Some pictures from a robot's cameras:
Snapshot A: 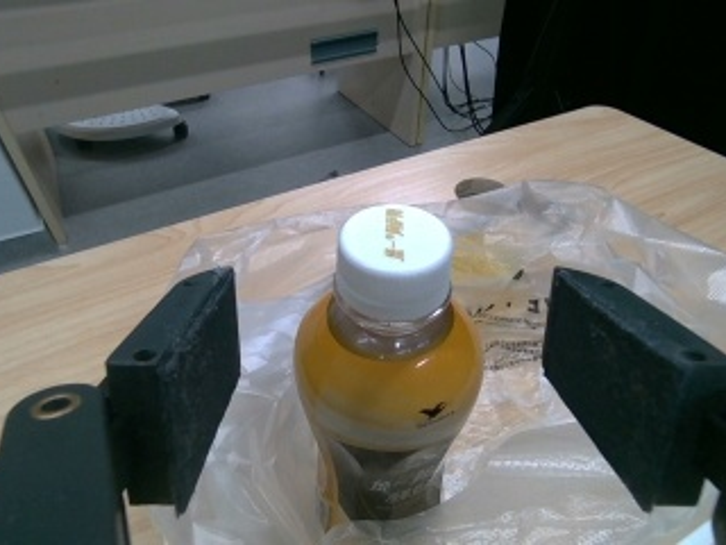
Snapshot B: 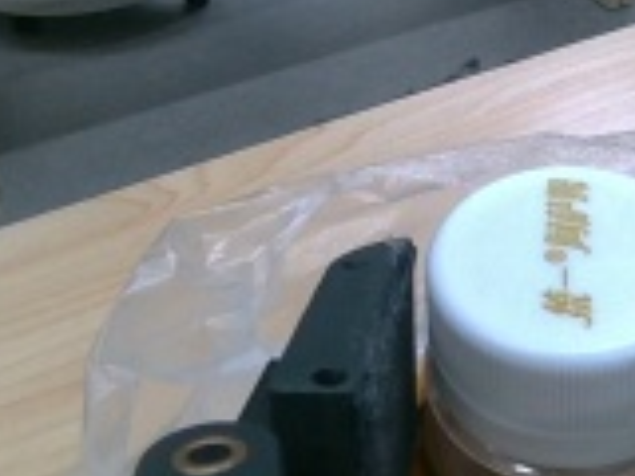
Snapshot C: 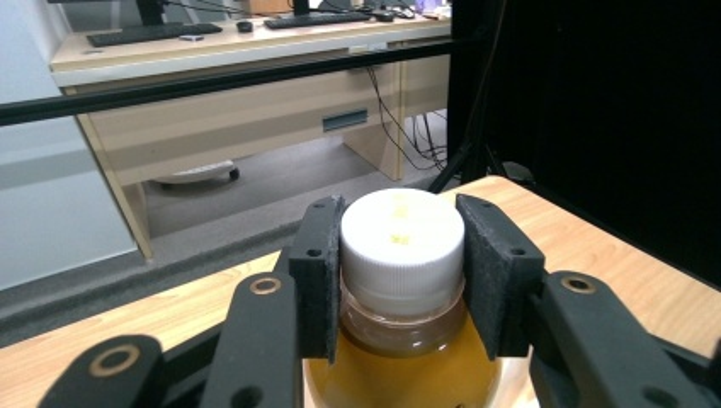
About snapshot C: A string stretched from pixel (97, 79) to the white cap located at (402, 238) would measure 50.7 in.
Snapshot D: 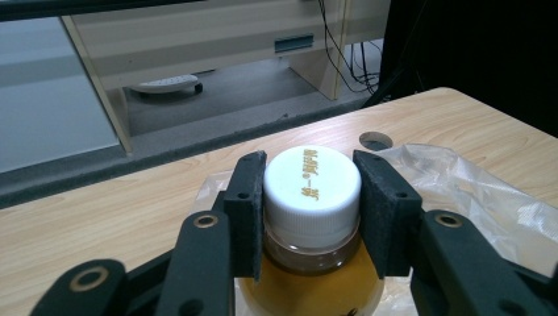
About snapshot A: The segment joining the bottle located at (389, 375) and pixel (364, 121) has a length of 71.9 in.
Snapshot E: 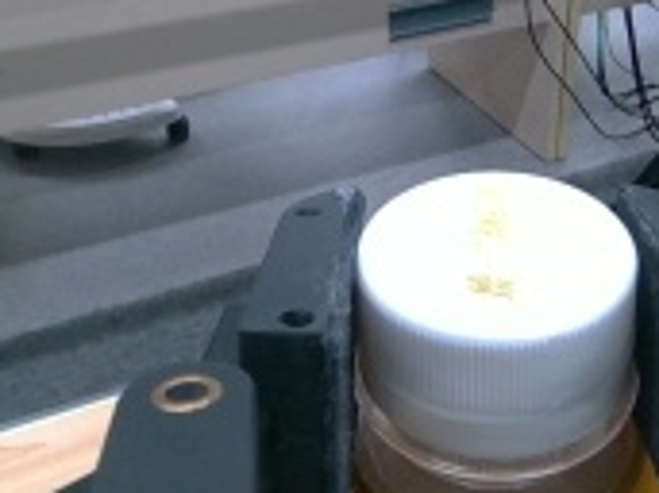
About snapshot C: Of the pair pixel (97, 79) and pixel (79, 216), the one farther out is pixel (79, 216).
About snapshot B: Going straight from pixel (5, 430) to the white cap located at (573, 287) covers 10.5 in.
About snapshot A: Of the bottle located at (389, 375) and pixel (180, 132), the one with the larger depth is pixel (180, 132).
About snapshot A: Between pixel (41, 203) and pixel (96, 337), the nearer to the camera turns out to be pixel (96, 337).
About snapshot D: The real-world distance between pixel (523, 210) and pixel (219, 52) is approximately 49.1 in.
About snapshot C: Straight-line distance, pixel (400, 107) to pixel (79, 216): 51.5 in.
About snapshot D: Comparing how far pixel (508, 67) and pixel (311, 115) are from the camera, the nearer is pixel (508, 67).
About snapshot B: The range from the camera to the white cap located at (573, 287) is 2.7 in.
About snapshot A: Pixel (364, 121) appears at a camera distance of 73.2 in.
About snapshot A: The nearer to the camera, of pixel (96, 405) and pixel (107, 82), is pixel (96, 405).
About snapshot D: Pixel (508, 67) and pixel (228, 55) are 46.9 in apart.
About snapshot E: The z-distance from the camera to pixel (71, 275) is 61.0 in.
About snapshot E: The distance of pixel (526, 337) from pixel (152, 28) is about 52.3 in.
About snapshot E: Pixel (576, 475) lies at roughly 3.2 in from the camera.
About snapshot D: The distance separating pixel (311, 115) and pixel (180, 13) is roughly 31.8 in.
